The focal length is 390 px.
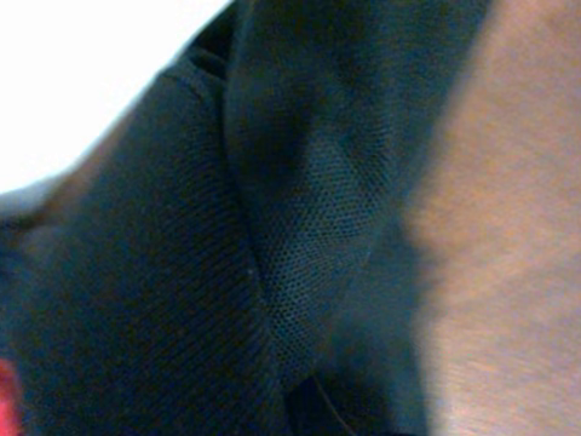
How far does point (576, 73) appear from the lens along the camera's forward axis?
197mm

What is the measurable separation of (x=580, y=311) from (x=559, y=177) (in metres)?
0.067

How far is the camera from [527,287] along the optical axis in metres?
0.213

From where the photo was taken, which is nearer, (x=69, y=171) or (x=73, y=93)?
(x=73, y=93)

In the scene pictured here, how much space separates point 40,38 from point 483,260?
28.3 cm

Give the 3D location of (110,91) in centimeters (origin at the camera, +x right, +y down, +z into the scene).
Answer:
(-14.0, -9.9, 29.3)

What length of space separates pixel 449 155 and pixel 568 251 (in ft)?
0.239

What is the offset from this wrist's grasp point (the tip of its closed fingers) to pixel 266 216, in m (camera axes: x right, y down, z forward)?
(0.004, -0.034, 0.003)

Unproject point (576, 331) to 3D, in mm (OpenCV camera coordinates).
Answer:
(141, 56, 207)

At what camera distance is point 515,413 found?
0.724ft

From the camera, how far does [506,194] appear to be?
212 mm

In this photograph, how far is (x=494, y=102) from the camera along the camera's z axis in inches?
8.28

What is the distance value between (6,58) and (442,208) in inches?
10.51

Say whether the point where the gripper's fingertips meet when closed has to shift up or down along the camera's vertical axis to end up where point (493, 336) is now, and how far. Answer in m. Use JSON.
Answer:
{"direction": "down", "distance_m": 0.030}

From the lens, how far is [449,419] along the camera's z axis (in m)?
0.233

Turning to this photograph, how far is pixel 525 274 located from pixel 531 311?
20 millimetres

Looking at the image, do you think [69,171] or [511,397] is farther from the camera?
[69,171]

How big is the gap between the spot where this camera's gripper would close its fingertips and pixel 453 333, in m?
0.170

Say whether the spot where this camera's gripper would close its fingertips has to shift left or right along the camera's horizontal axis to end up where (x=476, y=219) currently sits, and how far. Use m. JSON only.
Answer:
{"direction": "right", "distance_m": 0.108}

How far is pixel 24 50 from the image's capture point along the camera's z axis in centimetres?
22.0

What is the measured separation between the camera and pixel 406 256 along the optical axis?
0.229 metres

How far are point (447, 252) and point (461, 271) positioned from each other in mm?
13

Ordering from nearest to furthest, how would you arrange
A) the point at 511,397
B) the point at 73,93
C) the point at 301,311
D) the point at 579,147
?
the point at 301,311 < the point at 579,147 < the point at 511,397 < the point at 73,93

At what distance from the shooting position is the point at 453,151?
22.0 centimetres

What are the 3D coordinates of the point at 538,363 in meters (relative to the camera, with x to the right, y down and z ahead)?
(0.128, 0.076, 0.214)

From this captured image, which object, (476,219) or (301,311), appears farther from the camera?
(476,219)

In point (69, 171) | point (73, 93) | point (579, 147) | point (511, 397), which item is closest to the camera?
point (579, 147)
